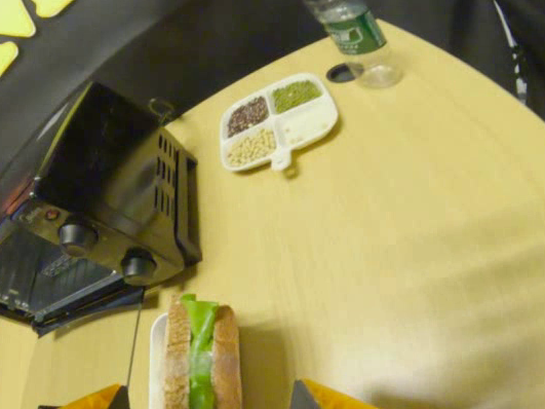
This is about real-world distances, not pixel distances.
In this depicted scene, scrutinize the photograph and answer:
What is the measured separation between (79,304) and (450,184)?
0.470m

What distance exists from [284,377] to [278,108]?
1.165 feet

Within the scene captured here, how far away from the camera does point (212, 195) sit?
0.410 m

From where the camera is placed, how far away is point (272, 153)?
1.223 feet

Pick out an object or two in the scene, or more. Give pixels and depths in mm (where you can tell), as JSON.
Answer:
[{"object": "water bottle", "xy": [344, 16]}, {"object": "sandwich", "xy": [201, 370], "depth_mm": 150}, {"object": "oven", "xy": [106, 191], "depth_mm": 273}]

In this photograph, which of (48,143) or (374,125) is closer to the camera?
(48,143)

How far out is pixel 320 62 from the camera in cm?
46.8

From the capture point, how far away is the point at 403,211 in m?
0.273

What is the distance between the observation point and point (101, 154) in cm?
29.1

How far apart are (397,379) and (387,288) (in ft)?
0.260

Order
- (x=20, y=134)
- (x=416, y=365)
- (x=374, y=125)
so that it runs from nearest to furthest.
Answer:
(x=416, y=365) → (x=374, y=125) → (x=20, y=134)

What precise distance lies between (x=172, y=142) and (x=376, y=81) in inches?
11.19

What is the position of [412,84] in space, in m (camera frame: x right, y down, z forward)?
(0.177, -0.171, 0.356)

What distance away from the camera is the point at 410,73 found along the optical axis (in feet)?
1.208

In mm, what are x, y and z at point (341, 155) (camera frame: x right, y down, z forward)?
(75, -60, 347)

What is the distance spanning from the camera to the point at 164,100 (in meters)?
0.625

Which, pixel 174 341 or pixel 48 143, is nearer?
pixel 174 341

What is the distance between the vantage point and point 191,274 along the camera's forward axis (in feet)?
1.149
